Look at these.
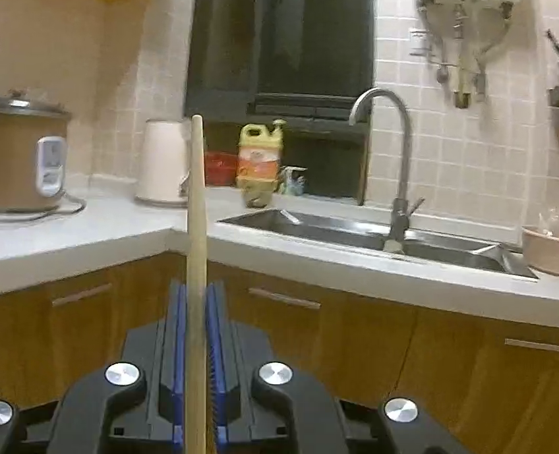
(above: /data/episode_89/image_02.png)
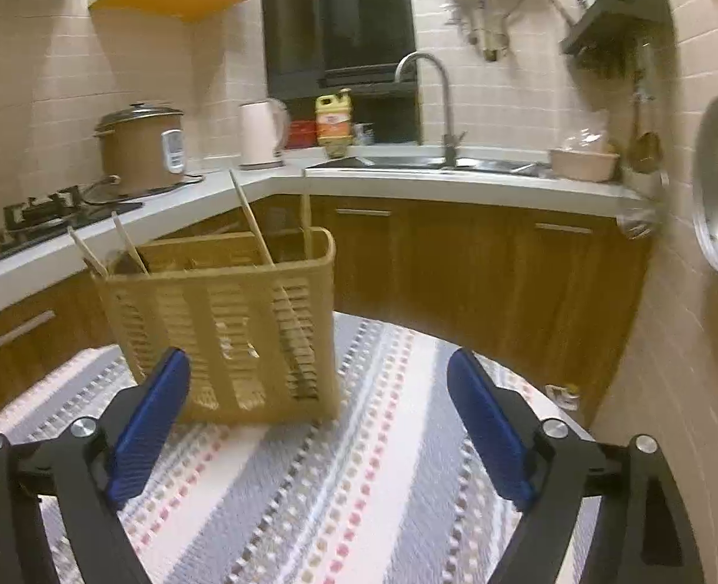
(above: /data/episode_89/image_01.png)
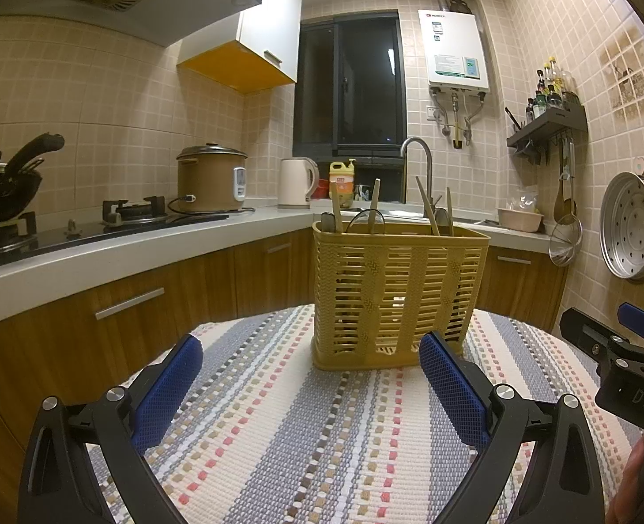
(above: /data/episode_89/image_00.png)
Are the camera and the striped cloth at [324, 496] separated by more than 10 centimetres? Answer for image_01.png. Yes.
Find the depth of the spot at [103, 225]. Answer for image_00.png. 47.4 centimetres.
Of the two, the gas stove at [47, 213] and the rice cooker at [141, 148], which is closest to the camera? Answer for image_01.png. The gas stove.
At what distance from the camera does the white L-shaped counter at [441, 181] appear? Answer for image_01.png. 80.2 centimetres.
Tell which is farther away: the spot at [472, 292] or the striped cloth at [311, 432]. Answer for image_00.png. The spot at [472, 292].
